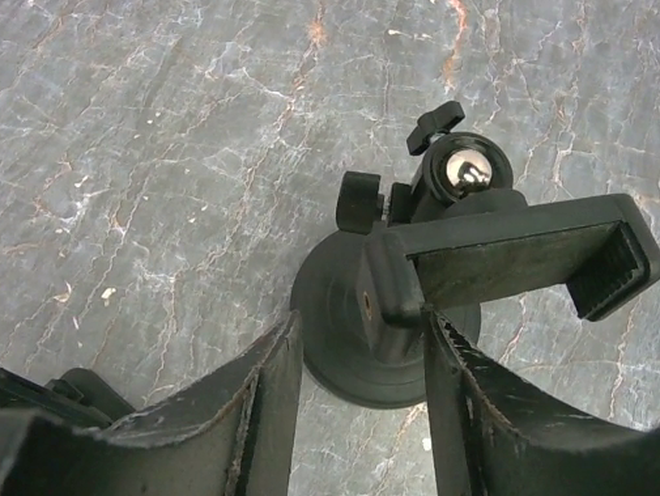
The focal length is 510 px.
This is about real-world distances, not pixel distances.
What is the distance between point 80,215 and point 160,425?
0.285 meters

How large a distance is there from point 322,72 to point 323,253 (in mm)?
139

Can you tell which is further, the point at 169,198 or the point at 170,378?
the point at 169,198

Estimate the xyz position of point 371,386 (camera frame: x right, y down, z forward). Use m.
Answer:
(0.023, 0.076, 0.278)

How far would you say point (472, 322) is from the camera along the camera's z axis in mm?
296

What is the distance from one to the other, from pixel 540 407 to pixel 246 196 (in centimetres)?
27.2

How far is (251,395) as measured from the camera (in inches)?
3.49

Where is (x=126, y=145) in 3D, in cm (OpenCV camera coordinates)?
(-13.1, -6.5, 34.1)

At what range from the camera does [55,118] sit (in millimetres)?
346

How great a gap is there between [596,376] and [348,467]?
15.8cm

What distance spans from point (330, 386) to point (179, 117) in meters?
0.202

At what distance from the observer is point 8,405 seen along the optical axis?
0.174m

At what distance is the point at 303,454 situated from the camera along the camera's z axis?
27.8 centimetres

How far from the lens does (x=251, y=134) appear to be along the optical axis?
34.6 cm

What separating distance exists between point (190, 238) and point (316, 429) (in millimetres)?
137

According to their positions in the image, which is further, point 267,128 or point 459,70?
point 459,70

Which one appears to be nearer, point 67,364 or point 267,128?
point 67,364

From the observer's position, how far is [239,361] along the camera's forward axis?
0.107 m

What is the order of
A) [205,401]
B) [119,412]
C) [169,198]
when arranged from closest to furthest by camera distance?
[205,401], [119,412], [169,198]

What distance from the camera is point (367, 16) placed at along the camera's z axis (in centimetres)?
38.5

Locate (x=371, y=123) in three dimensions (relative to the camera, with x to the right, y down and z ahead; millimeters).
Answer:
(29, -85, 352)

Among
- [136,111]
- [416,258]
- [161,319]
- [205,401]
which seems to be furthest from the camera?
[136,111]

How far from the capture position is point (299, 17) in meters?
0.382
